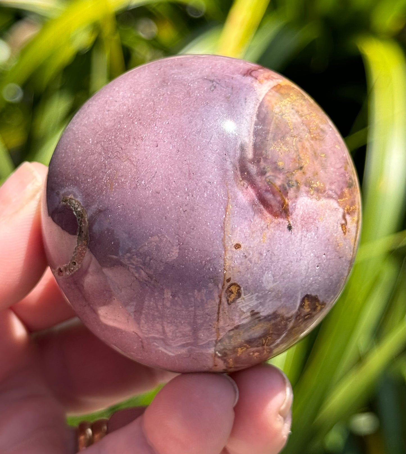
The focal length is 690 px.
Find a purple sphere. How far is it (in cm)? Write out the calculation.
Pixel: (201, 214)
Endpoints: (160, 366), (240, 62)
Apparent span = √((240 − 160)² + (366 − 62)²) = 314 px
Real span ≈ 6.0 cm
Depth = focal length × real span ÷ apparent span = 690 × 6.0 ÷ 314 = 13.2 cm
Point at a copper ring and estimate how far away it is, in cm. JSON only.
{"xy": [91, 433], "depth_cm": 16.5}
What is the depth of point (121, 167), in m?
0.13
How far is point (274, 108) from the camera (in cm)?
13.4
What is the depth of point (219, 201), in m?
0.13
